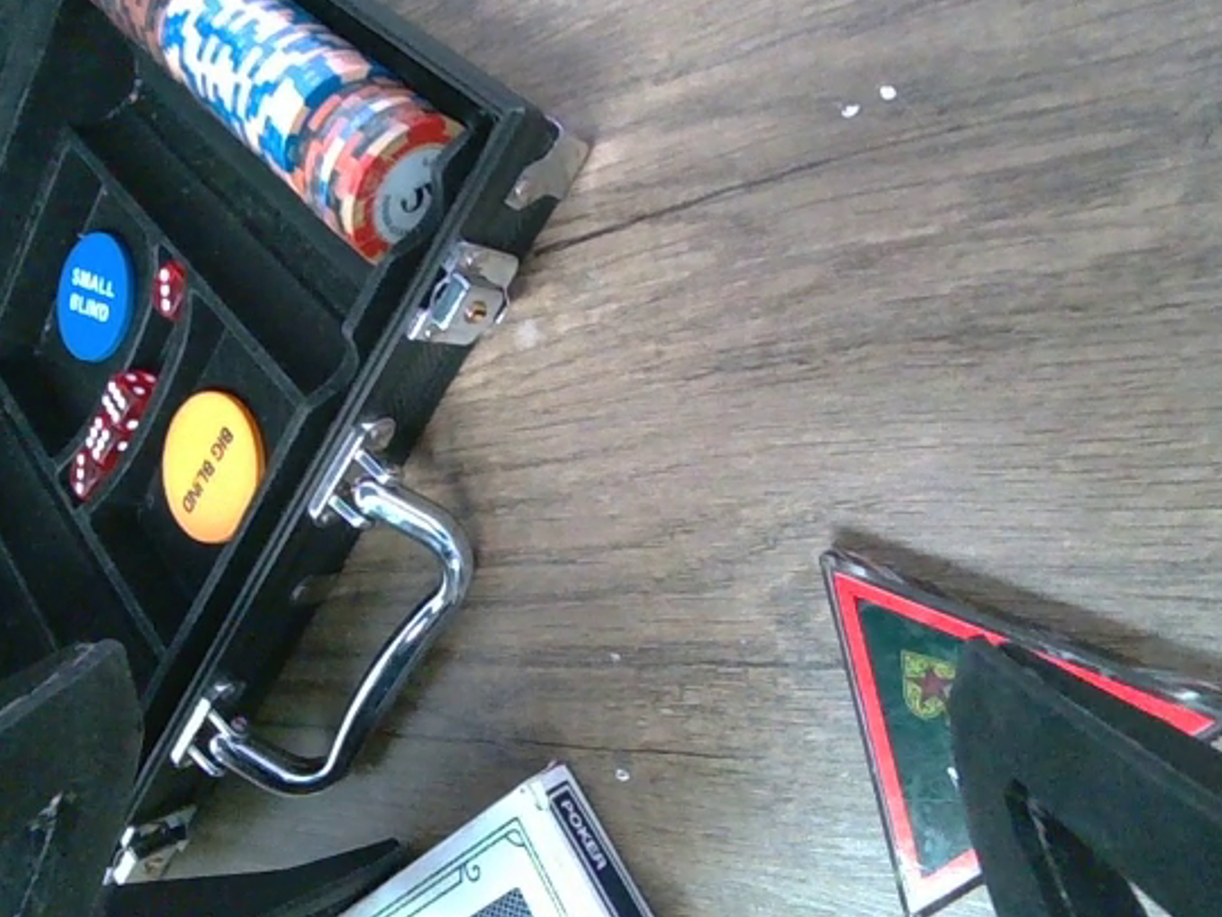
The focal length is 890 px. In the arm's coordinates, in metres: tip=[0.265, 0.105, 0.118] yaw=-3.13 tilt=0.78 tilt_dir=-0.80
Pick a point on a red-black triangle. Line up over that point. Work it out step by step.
Red-black triangle: at (917, 707)
Spot straight below the gripper: (818, 591)
Offset right in the image ≈ 0.018 m
Offset up in the image ≈ -0.020 m
Image right, in the arm's axes = (cos(yaw), sin(yaw)) = (cos(-3.13), sin(-3.13)) = (-1.000, -0.012)
Image up, in the arm's axes = (-sin(yaw), cos(yaw)) = (0.012, -1.000)
Move = offset right × image right + offset up × image up = 0.018 × (-1.000, -0.012) + (-0.020) × (0.012, -1.000) = (-0.018, 0.020) m
Target = tip + move = (0.265, 0.105) + (-0.018, 0.020) = (0.247, 0.125) m
Distance to move = √((-0.018)² + 0.020²) = 0.027 m
Already lined up (within 0.02 m)? 0.027 ≥ 0.02, so no
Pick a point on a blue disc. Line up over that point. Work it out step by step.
Blue disc: at (91, 295)
Spot straight below the gripper: (818, 591)
Offset right in the image ≈ -0.263 m
Offset up in the image ≈ 0.087 m
Image right, in the arm's axes = (cos(yaw), sin(yaw)) = (cos(-3.13), sin(-3.13)) = (-1.000, -0.012)
Image up, in the arm's axes = (-sin(yaw), cos(yaw)) = (0.012, -1.000)
Move = offset right × image right + offset up × image up = -0.263 × (-1.000, -0.012) + 0.087 × (0.012, -1.000) = (0.264, -0.084) m
Target = tip + move = (0.265, 0.105) + (0.264, -0.084) = (0.529, 0.021) m
Distance to move = √(0.264² + (-0.084)²) = 0.277 m
Already lined up (within 0.02 m)? 0.277 ≥ 0.02, so no
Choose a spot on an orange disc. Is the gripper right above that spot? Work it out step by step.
Orange disc: at (204, 467)
Spot straight below the gripper: (818, 591)
Offset right in the image ≈ -0.196 m
Offset up in the image ≈ 0.023 m
Image right, in the arm's axes = (cos(yaw), sin(yaw)) = (cos(-3.13), sin(-3.13)) = (-1.000, -0.012)
Image up, in the arm's axes = (-sin(yaw), cos(yaw)) = (0.012, -1.000)
Move = offset right × image right + offset up × image up = -0.196 × (-1.000, -0.012) + 0.023 × (0.012, -1.000) = (0.196, -0.021) m
Target = tip + move = (0.265, 0.105) + (0.196, -0.021) = (0.461, 0.084) m
Distance to move = √(0.196² + (-0.021)²) = 0.197 m
Lined up (within 0.02 m)? 0.197 ≥ 0.02, so no
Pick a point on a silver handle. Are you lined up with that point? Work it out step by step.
Silver handle: at (408, 644)
Spot straight below the gripper: (818, 591)
Offset right in the image ≈ -0.108 m
Offset up in the image ≈ -0.023 m
Image right, in the arm's axes = (cos(yaw), sin(yaw)) = (cos(-3.13), sin(-3.13)) = (-1.000, -0.012)
Image up, in the arm's axes = (-sin(yaw), cos(yaw)) = (0.012, -1.000)
Move = offset right × image right + offset up × image up = -0.108 × (-1.000, -0.012) + (-0.023) × (0.012, -1.000) = (0.108, 0.024) m
Target = tip + move = (0.265, 0.105) + (0.108, 0.024) = (0.373, 0.129) m
Distance to move = √(0.108² + 0.024²) = 0.111 m
Lined up (within 0.02 m)? 0.111 ≥ 0.02, so no
